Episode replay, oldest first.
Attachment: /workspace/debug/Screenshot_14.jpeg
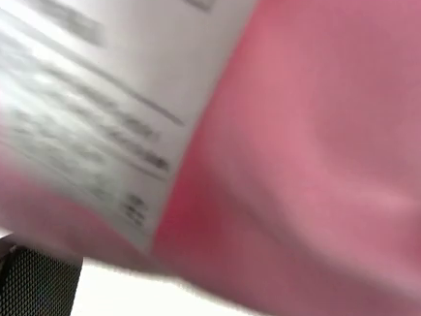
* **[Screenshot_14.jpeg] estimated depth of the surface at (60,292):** 11.6 centimetres
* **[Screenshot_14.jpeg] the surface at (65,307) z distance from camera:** 12.0 centimetres
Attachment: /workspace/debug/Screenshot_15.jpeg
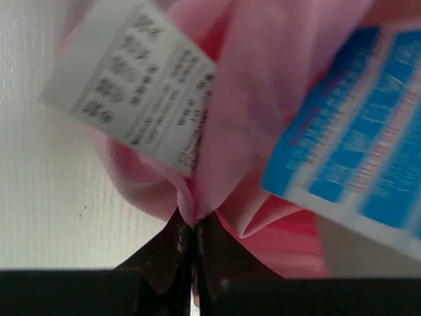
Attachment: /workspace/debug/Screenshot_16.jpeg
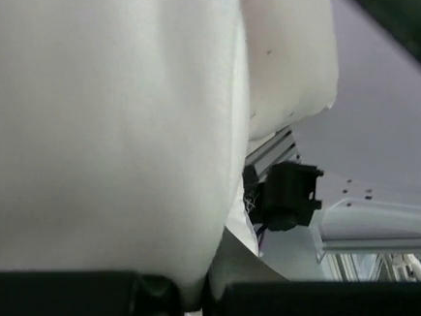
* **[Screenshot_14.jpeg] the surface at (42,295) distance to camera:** 10.3 centimetres
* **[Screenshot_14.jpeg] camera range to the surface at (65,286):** 12.0 centimetres
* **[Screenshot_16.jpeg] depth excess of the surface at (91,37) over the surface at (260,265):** 3.3 centimetres
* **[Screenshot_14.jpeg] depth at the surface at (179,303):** 28.7 centimetres
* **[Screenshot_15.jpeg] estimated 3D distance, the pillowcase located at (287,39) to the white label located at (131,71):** 6.4 centimetres
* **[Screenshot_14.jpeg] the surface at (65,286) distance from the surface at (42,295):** 1.7 centimetres
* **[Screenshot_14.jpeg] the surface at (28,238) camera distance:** 9.7 centimetres
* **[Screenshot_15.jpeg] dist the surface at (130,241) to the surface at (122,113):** 10.7 centimetres
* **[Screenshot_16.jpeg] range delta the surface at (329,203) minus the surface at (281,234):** -24.0 centimetres
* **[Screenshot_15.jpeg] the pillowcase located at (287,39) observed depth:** 14.5 centimetres
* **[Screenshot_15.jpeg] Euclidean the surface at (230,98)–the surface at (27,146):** 9.4 centimetres
